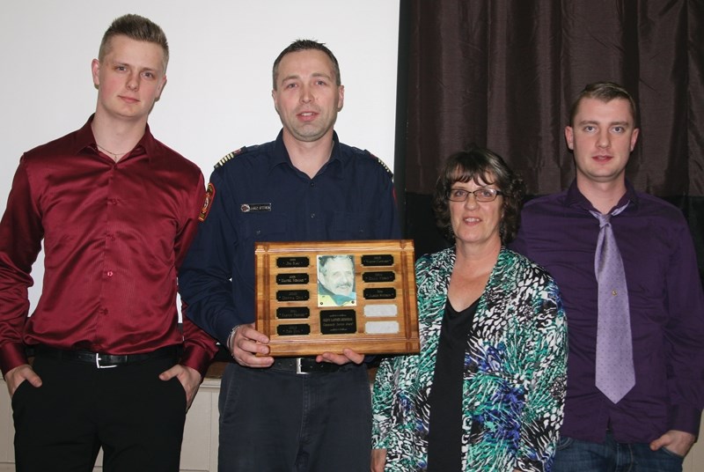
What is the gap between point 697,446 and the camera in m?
3.02

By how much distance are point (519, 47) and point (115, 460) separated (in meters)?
2.42

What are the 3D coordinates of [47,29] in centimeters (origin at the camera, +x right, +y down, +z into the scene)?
(-141, -96, 292)

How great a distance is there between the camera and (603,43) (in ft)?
9.57

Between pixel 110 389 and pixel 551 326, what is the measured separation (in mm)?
1487

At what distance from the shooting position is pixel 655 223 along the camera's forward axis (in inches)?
95.0

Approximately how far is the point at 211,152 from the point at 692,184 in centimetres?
226

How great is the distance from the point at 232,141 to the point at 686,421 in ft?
7.21

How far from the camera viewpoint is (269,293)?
1996 mm

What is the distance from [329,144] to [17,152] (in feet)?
5.16

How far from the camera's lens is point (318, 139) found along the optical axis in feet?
7.64

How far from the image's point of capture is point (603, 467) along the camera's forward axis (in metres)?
2.20

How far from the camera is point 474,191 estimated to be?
6.99 ft

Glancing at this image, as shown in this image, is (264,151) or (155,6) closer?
(264,151)

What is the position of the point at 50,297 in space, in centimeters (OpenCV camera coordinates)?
(-108, 22, 226)

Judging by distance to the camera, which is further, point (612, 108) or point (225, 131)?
point (225, 131)

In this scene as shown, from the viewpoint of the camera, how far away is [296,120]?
227cm

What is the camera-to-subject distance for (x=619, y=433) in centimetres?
222

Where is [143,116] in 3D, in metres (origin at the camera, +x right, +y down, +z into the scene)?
(-0.79, -0.45, 2.39)

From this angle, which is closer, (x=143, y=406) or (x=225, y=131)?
(x=143, y=406)

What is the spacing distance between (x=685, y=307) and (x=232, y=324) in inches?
65.4
